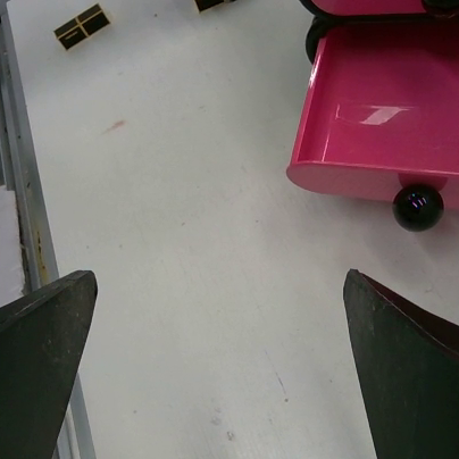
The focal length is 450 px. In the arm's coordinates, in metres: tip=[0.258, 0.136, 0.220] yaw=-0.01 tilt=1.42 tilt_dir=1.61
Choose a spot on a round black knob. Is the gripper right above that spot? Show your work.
Round black knob: pixel (417, 203)
Spot straight below the gripper: (302, 395)
Offset right in the image ≈ 0.088 m
Offset up in the image ≈ 0.092 m
Image right, in the arm's axes = (cos(yaw), sin(yaw)) = (cos(-0.01), sin(-0.01)) = (1.000, -0.010)
Image up, in the arm's axes = (-sin(yaw), cos(yaw)) = (0.010, 1.000)
Move = offset right · image right + offset up · image up = 0.088 · (1.000, -0.010) + 0.092 · (0.010, 1.000) = (0.089, 0.091) m
Goal = tip + move = (0.258, 0.136) + (0.089, 0.091) = (0.347, 0.227) m
Distance to move = √(0.089² + 0.091²) = 0.127 m
Lined up (within 0.02 m)? 0.127 ≥ 0.02, so no
